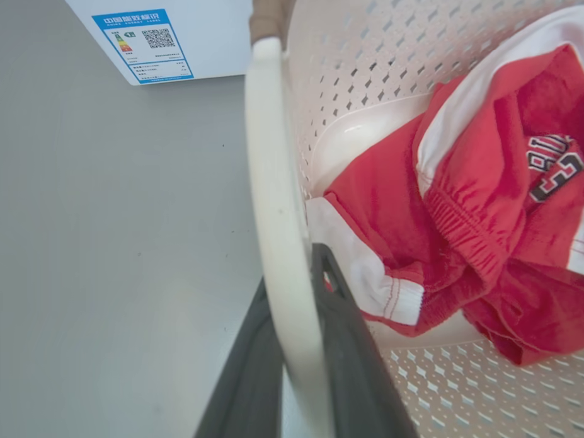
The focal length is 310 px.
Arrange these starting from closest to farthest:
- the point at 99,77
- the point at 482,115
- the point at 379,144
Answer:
1. the point at 482,115
2. the point at 379,144
3. the point at 99,77

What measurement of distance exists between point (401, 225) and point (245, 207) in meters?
0.111

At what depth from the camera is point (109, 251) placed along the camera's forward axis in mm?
227

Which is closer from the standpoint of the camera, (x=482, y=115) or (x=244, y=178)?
(x=482, y=115)

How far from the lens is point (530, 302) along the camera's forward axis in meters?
0.173

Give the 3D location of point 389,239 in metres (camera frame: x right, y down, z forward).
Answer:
(0.057, 0.012, 0.178)

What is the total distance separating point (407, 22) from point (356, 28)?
30mm

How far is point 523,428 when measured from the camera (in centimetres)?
14.2

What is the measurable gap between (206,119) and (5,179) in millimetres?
155

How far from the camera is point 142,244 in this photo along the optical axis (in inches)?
8.95

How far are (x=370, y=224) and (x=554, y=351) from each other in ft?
0.410

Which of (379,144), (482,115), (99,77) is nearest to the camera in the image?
(482,115)

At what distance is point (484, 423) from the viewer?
0.147m

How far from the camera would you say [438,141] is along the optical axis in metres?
0.160

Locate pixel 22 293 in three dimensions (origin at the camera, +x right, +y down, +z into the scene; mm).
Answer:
(-196, 54, 227)

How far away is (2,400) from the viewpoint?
227 millimetres

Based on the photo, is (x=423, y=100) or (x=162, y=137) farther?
(x=162, y=137)

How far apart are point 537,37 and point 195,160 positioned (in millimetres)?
216

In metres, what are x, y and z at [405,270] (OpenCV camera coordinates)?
(0.061, 0.028, 0.166)

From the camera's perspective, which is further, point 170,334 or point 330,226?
point 170,334

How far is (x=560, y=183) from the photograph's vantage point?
0.155 metres

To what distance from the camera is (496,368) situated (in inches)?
6.91

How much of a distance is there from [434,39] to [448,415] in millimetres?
197
